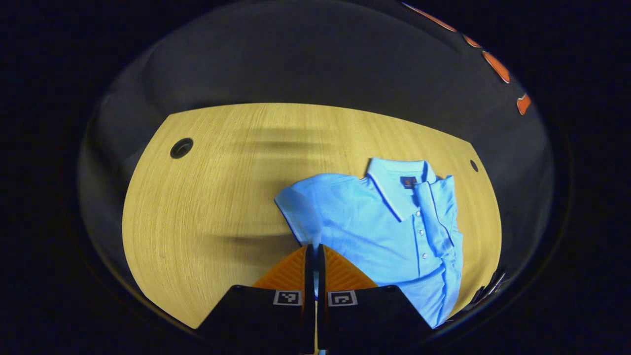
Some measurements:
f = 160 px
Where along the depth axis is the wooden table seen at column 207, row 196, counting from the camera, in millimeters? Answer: Somewhere near 199 millimeters.
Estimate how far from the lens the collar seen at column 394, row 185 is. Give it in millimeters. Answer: The camera is 246 millimeters from the collar seen at column 394, row 185.
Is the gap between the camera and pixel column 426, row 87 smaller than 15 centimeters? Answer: no
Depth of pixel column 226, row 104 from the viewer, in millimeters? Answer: Somewhere near 290 millimeters.
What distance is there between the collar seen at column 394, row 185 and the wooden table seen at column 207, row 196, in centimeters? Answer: approx 30.4 centimeters
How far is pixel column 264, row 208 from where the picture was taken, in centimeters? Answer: That's 20.5 centimeters.
